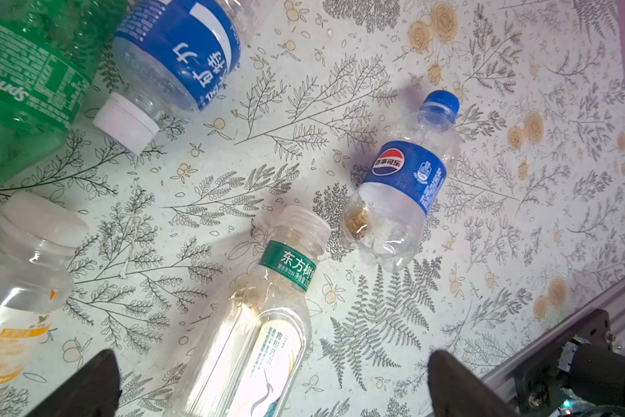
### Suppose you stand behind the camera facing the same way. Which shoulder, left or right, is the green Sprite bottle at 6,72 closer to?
Left

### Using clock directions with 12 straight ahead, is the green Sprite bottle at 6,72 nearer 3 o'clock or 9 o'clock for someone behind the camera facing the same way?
9 o'clock

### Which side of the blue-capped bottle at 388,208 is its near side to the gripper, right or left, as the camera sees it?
Left

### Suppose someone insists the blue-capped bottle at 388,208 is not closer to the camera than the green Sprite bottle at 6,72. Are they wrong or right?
Right

